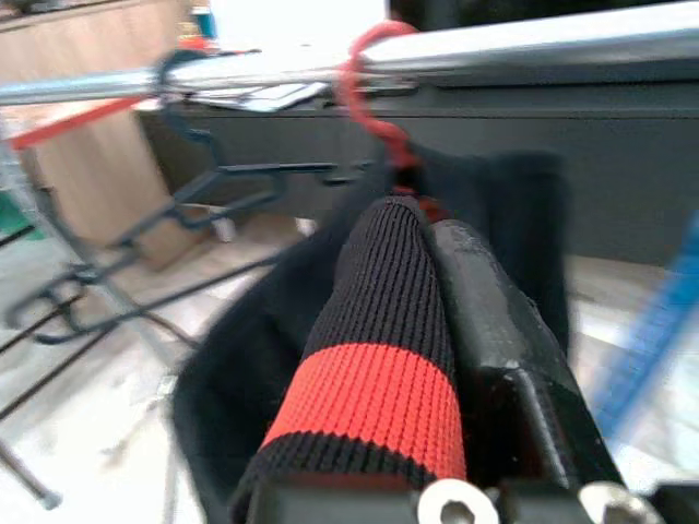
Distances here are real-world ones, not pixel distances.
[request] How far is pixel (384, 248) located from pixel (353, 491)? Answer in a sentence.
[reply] The segment joining pixel (384, 248) and pixel (353, 491) has a length of 1.5in.
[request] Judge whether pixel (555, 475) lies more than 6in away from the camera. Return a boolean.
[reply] False
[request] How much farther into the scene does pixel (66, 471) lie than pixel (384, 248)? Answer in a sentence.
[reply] Relative to pixel (384, 248), pixel (66, 471) is further back by 36.2in.
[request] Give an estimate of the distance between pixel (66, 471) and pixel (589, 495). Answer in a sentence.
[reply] The straight-line distance between pixel (66, 471) and pixel (589, 495) is 48.5in.
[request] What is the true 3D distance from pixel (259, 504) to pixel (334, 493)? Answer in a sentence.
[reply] The direct distance between pixel (259, 504) and pixel (334, 493) works out to 0.4in.
